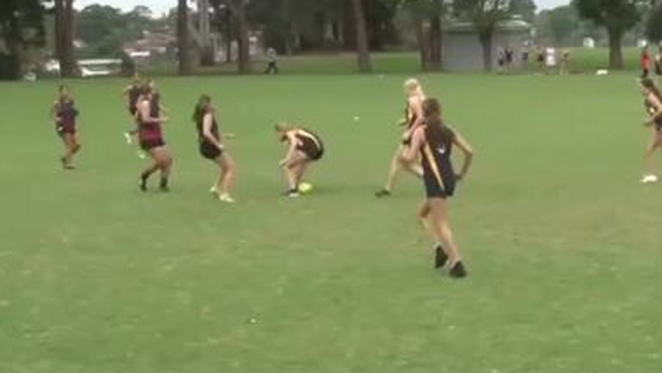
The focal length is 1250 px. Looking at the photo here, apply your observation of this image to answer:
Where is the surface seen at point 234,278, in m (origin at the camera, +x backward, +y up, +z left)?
(-11.08, -0.81, 0.86)

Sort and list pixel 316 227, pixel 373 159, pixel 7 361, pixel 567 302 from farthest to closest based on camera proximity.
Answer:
pixel 373 159 → pixel 316 227 → pixel 567 302 → pixel 7 361

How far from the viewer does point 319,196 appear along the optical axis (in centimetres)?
1752

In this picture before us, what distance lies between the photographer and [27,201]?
17.3 m

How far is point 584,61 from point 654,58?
24379 millimetres

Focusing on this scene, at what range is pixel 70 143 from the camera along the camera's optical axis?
22.4 m

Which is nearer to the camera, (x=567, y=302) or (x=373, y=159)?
(x=567, y=302)

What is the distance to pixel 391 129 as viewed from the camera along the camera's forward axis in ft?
98.1

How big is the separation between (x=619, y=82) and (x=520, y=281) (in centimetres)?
4003

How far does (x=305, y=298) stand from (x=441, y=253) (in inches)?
77.2

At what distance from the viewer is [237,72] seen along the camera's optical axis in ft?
225

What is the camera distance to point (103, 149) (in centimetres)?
2653

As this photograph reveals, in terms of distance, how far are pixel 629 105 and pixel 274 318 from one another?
1137 inches

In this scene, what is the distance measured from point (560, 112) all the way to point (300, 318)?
26.5 m

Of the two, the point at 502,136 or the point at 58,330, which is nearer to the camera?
the point at 58,330

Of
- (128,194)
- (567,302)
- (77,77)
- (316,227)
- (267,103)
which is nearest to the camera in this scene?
(567,302)

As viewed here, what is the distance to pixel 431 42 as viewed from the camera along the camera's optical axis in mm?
68896

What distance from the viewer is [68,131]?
2238cm

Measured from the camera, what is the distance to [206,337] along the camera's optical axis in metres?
8.79

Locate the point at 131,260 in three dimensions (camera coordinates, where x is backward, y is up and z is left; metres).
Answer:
(-12.13, -0.72, 1.94)

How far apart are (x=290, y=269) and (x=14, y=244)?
135 inches

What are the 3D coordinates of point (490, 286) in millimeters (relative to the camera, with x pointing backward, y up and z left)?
(-10610, -836, -1330)

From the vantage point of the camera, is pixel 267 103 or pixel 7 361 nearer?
pixel 7 361
